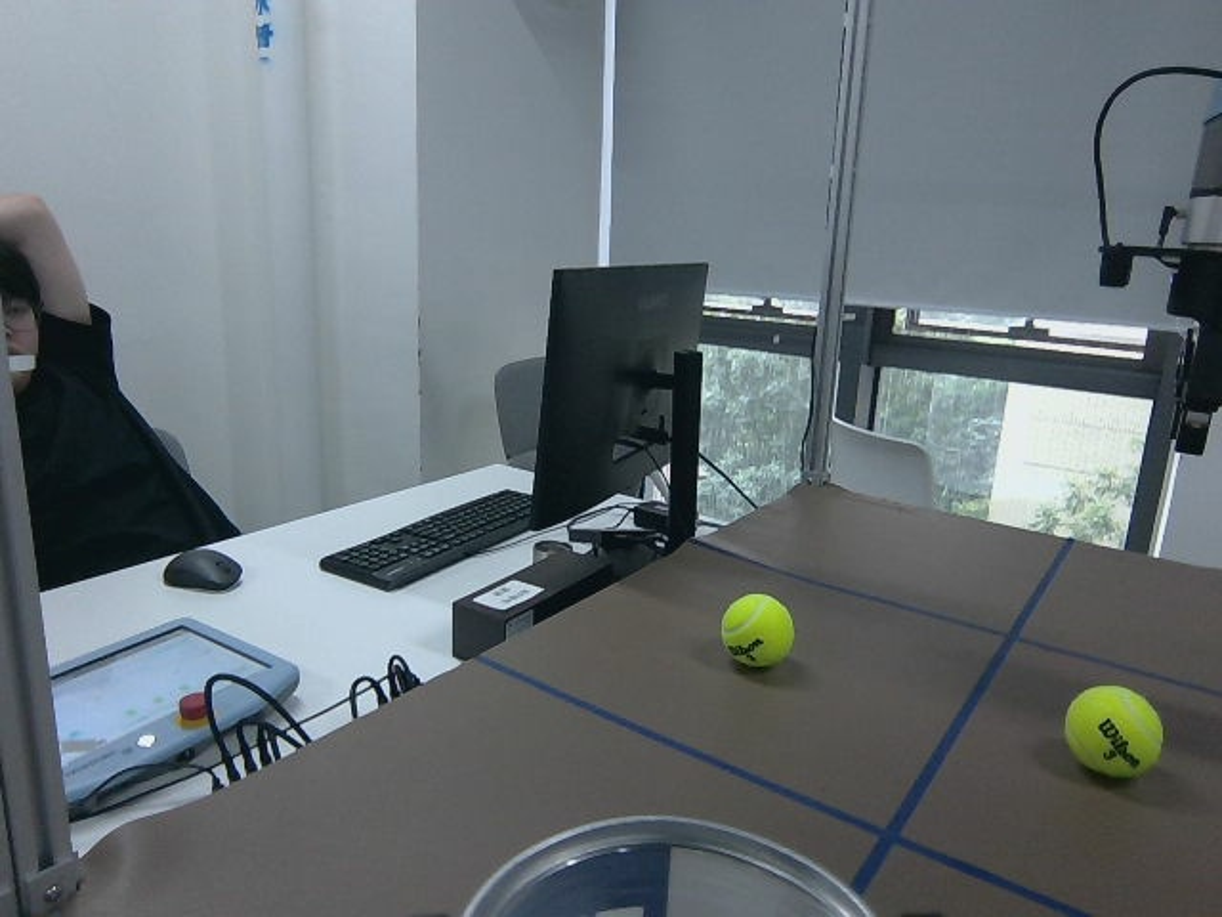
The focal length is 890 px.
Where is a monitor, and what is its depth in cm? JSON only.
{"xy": [617, 421], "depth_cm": 121.7}
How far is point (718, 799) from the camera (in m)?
0.646
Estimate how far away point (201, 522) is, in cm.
156.9
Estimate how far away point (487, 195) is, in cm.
246.0
